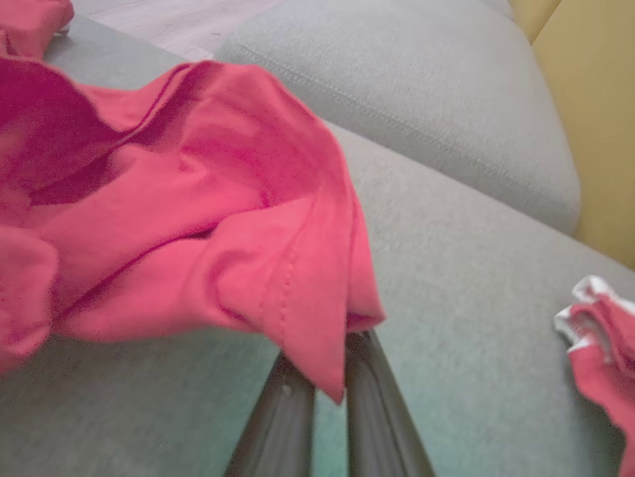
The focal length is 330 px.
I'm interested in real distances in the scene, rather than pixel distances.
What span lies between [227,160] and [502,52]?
0.79 metres

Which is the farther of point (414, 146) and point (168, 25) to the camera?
point (168, 25)

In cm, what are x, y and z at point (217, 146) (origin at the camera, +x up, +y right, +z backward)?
(3.4, -3.7, -12.5)

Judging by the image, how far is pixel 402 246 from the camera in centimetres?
19.0

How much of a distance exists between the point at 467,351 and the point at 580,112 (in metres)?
0.72

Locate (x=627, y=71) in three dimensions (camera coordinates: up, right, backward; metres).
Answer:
(0.294, 0.542, -0.553)

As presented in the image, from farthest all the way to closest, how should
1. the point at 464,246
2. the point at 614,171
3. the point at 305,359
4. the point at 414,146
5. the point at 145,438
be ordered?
the point at 614,171 → the point at 414,146 → the point at 464,246 → the point at 145,438 → the point at 305,359

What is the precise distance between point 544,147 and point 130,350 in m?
0.54

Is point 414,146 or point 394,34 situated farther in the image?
point 394,34

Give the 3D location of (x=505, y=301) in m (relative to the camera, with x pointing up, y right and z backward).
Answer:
(-0.037, 0.111, -0.187)

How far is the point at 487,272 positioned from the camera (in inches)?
7.86

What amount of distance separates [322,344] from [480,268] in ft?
0.54

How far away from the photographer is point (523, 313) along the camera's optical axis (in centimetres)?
18.6

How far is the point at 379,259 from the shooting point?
0.17 metres

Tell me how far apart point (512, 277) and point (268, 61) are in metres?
0.38

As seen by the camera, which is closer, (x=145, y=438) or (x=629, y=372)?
(x=145, y=438)

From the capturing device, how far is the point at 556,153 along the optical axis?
18.36 inches

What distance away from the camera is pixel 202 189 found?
0.12 metres

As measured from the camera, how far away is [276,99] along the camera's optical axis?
11.2 cm

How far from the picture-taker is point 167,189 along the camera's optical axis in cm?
11.4

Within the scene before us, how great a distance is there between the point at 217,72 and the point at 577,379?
0.718 feet

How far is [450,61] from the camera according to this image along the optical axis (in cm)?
50.9

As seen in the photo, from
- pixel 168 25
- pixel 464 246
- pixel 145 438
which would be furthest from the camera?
pixel 168 25
